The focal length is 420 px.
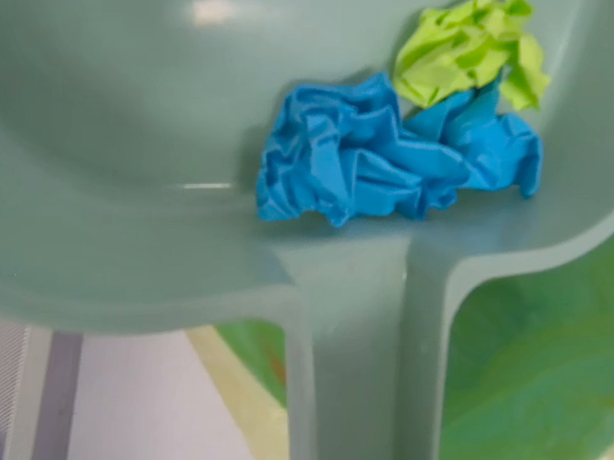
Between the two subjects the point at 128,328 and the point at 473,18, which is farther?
the point at 473,18

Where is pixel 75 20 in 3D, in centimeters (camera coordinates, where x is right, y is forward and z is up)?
(-4.2, 8.0, 3.5)

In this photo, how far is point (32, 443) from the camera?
0.315m

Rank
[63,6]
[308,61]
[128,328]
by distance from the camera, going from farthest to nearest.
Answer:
[308,61]
[63,6]
[128,328]

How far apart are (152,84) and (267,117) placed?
0.026 metres

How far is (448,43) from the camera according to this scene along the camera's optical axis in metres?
0.101

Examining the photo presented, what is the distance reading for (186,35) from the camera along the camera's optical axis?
91mm

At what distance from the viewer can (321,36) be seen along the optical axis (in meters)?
0.101

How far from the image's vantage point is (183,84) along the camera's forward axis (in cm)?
9.4

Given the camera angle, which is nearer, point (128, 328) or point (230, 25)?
point (128, 328)

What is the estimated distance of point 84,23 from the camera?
0.081 m

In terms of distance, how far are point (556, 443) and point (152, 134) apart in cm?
16.1

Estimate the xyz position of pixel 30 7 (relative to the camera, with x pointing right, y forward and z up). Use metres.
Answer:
(-0.047, 0.075, 0.035)

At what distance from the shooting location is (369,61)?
4.21 inches

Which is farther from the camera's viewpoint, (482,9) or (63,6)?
(482,9)

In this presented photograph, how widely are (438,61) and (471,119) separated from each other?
0.048ft

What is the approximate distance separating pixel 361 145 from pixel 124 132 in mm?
51

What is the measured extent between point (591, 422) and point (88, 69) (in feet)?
0.580

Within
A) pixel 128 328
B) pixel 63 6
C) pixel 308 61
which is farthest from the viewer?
pixel 308 61

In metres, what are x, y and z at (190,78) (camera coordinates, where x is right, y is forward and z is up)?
(-0.025, 0.094, 0.030)

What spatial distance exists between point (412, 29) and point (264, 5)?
0.120ft

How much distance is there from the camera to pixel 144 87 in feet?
0.299

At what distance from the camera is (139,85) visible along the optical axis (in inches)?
3.57
